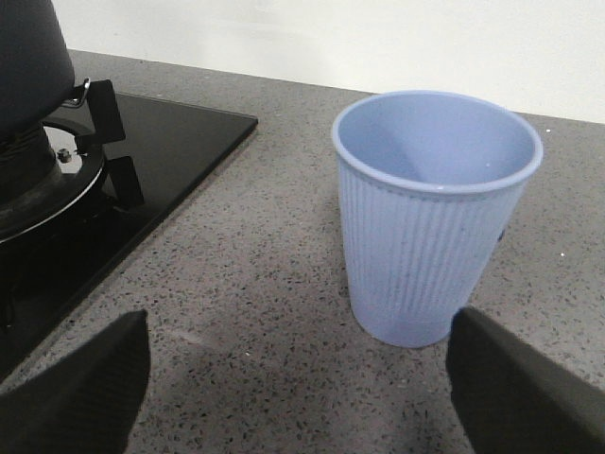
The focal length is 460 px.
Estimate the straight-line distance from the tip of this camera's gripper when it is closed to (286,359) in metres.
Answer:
0.124

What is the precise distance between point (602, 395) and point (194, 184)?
309mm

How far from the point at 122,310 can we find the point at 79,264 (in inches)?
1.82

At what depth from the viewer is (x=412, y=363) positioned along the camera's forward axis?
0.232 m

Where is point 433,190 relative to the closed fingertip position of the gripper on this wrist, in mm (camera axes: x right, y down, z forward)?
(44, -41, 49)

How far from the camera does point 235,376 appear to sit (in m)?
0.226

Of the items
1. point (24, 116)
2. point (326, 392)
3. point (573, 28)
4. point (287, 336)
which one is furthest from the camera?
point (573, 28)

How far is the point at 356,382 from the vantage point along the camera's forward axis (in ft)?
0.732

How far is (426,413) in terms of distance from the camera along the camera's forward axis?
0.692 feet

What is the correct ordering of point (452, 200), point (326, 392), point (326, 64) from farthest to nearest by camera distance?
point (326, 64) → point (326, 392) → point (452, 200)

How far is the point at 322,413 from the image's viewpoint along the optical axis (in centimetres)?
21.1

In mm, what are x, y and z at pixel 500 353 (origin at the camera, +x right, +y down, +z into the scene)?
(38, 26, 90)

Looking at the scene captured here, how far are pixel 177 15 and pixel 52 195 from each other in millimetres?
275

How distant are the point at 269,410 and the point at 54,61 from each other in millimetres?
253

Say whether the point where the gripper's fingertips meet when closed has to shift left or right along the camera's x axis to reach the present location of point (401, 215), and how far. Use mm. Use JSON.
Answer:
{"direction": "right", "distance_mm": 37}

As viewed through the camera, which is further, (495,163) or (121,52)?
(121,52)

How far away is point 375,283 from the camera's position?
215 millimetres

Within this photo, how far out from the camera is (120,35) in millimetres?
549

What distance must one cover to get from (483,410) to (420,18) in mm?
400

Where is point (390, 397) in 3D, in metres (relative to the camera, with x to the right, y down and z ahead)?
(0.042, 0.084, 0.217)

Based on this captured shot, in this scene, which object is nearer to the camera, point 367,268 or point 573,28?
point 367,268

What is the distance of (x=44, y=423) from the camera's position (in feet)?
0.224

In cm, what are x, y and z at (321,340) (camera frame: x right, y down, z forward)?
(1.2, 6.5, 24.2)

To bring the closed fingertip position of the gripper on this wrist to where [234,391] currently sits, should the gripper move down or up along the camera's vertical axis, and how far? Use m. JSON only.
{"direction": "down", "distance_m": 0.050}

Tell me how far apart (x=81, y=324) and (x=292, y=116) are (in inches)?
10.69

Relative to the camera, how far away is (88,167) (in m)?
0.352
